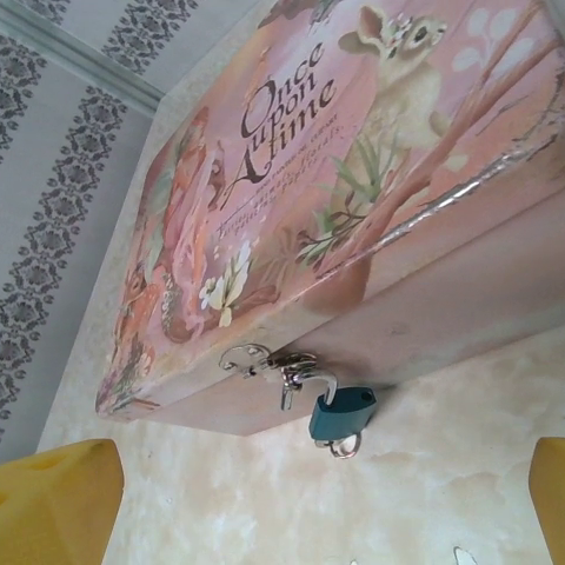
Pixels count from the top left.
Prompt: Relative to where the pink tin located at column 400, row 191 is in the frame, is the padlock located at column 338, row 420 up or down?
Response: Down.

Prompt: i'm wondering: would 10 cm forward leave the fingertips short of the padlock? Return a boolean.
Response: False

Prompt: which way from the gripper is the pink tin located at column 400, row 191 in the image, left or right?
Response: Right.

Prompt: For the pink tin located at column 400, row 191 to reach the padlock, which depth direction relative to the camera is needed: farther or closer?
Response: Farther.

